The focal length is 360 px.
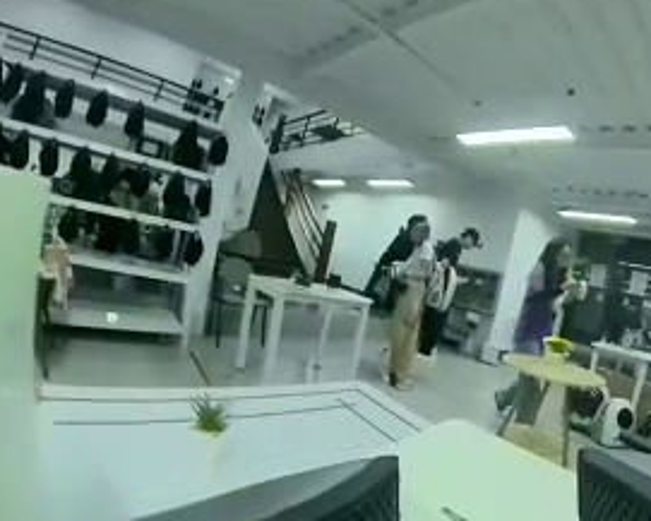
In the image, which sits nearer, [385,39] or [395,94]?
[385,39]

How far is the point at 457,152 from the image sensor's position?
465.8 centimetres

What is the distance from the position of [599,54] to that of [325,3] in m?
2.08

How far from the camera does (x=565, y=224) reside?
4.47 meters

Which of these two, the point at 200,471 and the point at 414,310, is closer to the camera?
the point at 200,471

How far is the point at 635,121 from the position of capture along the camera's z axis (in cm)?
230.0

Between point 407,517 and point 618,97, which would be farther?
point 618,97

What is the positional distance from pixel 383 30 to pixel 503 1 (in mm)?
937

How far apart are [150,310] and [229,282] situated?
2.555 ft

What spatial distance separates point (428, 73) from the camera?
3.13 m

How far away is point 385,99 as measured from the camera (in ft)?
13.20

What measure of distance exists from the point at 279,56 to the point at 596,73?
3028mm

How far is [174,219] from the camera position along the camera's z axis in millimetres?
3098

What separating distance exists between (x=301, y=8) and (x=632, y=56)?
8.401ft

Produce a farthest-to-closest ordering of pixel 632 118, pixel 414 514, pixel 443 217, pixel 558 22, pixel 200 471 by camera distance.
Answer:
pixel 443 217
pixel 632 118
pixel 558 22
pixel 200 471
pixel 414 514

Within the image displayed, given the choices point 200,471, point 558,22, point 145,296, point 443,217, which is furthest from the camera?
point 443,217

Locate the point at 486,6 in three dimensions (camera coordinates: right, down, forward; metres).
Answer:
(0.803, -1.530, 1.762)

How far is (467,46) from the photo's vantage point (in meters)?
2.51

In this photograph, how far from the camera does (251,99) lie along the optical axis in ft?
12.32

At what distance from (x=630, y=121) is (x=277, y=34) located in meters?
3.38

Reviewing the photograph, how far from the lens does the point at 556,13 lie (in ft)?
5.67

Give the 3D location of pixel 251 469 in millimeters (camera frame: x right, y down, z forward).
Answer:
(-120, 285, 493)

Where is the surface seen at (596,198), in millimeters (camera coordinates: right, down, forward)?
(3735, -984, 4127)
